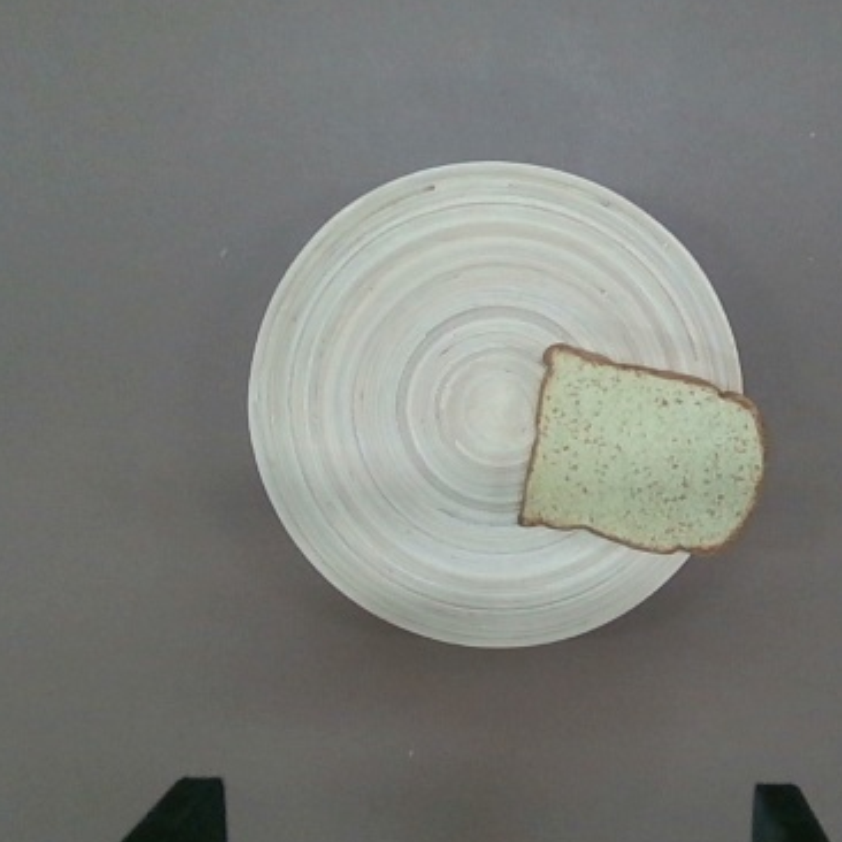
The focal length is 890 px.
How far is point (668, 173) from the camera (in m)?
0.552
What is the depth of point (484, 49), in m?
0.533
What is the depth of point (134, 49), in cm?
52.6
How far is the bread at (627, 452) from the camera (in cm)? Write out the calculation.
True size ≈ 13.8 cm
Edges: (536, 433), (759, 480)
Size in the image = √((759 - 536)² + (480 - 433)²) = 228 px
Distance = focal length · true size / size in the image = 890 · 13.8 / 228 = 53.9 cm
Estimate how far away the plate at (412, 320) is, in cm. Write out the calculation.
True size ≈ 29.7 cm
Edges: (414, 632), (558, 173)
Size in the image = √((558 - 414)² + (632 - 173)²) = 481 px
Distance = focal length · true size / size in the image = 890 · 29.7 / 481 = 55.0 cm
